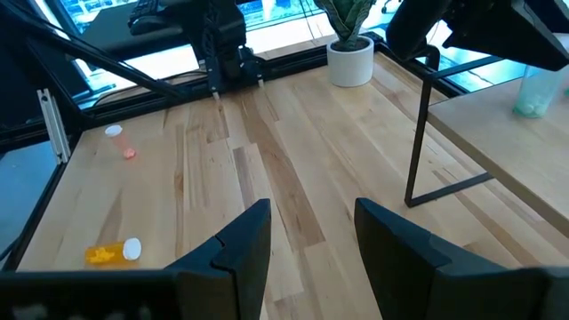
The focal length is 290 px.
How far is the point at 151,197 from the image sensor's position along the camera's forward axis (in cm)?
44.9

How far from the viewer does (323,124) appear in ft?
1.73

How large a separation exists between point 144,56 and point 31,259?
0.73 meters

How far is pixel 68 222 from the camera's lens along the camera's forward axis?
0.43 metres

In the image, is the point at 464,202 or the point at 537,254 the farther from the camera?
the point at 464,202

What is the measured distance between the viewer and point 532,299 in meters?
0.04

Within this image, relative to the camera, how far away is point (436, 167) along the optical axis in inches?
16.19

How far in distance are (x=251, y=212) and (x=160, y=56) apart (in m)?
0.99

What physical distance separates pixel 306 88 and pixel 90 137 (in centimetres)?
47.7

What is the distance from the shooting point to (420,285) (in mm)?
64

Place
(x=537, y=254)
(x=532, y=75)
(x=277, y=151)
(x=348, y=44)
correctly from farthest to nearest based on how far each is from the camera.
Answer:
(x=348, y=44) → (x=277, y=151) → (x=537, y=254) → (x=532, y=75)

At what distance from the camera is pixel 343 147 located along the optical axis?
1.553 feet

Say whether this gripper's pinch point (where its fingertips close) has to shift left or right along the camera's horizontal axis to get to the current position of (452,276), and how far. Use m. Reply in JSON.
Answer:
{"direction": "right", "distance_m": 0.020}

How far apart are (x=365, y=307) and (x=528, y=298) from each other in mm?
285

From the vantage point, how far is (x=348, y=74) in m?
0.59

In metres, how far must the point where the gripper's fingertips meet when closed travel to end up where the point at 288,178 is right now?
0.33

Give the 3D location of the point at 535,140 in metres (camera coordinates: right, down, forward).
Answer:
(0.194, -0.016, 0.225)

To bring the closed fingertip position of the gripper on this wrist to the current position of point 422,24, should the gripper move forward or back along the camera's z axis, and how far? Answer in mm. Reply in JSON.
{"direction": "forward", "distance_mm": 119}

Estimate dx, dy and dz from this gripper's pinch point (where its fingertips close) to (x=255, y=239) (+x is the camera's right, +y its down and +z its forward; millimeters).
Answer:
(-20, 2, -34)

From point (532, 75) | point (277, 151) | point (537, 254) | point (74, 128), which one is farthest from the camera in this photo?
point (74, 128)

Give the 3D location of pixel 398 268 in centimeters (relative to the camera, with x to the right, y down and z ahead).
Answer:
(2.8, 2.7, 7.3)

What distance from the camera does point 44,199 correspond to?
0.48 meters

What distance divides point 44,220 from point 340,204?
458 mm

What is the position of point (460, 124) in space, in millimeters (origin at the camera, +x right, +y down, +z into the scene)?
(149, -32, 251)

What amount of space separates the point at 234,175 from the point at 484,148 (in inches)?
13.34

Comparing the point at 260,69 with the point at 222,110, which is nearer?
the point at 222,110
